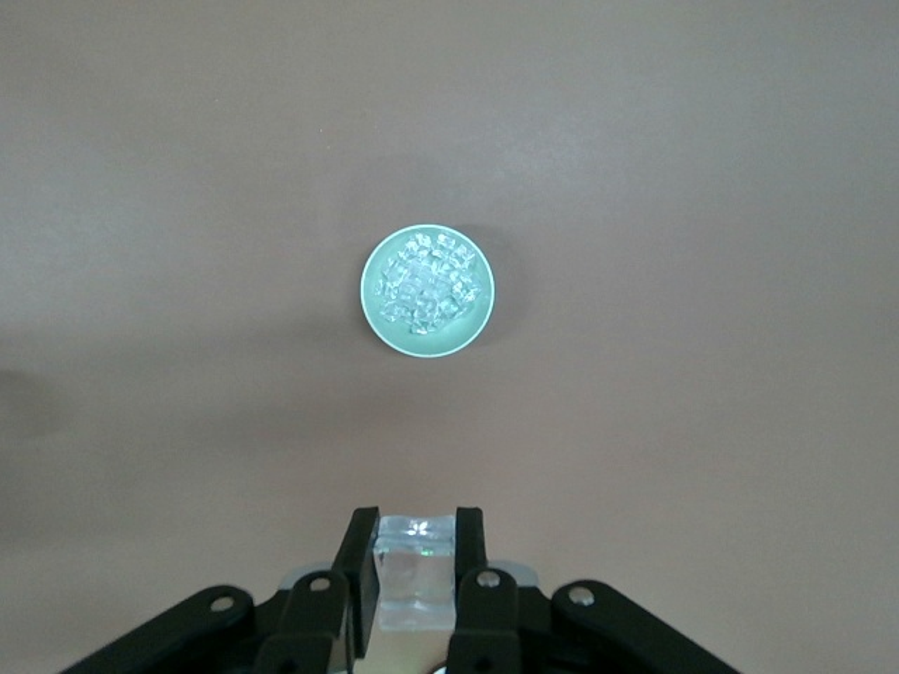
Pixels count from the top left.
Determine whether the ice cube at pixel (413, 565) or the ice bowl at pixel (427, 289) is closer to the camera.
ice cube

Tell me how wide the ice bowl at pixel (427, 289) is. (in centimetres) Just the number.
13.7

